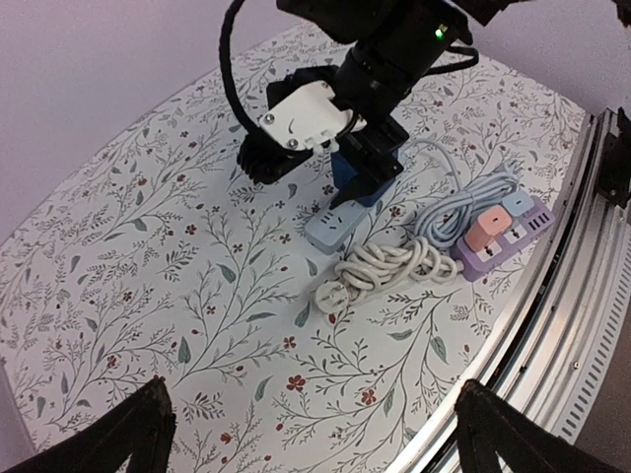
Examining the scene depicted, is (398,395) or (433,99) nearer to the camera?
(398,395)

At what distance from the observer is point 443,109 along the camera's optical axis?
1.753 ft

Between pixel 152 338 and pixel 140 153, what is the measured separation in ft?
1.137

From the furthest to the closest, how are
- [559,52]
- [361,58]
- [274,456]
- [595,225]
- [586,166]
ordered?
1. [559,52]
2. [586,166]
3. [595,225]
4. [274,456]
5. [361,58]

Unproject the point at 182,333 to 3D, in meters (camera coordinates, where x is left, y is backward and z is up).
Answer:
(0.155, -0.369, -0.122)

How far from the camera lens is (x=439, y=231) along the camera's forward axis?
38.7cm

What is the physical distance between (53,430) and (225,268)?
339mm

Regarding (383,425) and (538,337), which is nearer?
(383,425)

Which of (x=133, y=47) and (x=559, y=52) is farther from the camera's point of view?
(x=559, y=52)

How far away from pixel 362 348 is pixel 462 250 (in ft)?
0.521

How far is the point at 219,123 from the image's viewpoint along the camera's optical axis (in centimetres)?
56.0

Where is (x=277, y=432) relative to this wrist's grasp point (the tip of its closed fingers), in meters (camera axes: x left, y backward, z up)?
(0.036, -0.212, -0.155)

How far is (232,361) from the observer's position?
1.143ft

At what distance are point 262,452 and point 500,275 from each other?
0.342 m

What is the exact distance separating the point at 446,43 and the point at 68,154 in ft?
2.118

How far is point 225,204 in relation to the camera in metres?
0.464

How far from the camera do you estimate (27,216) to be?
0.500m

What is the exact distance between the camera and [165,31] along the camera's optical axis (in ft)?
1.732

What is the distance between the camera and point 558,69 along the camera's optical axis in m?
0.571

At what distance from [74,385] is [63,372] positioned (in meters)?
0.029

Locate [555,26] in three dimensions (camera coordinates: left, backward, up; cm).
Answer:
(-52.9, -50.4, 44.7)

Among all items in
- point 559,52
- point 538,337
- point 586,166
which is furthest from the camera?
point 559,52

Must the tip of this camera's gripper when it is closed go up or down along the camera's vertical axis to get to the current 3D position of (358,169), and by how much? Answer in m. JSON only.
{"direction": "up", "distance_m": 0.101}

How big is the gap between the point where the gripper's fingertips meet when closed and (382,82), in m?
0.216

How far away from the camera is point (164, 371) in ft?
1.131

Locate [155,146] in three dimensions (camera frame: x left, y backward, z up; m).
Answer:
(0.284, -0.550, 0.154)

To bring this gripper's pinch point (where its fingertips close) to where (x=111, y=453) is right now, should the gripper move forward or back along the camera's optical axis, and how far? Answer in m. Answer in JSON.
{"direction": "back", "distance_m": 0.035}
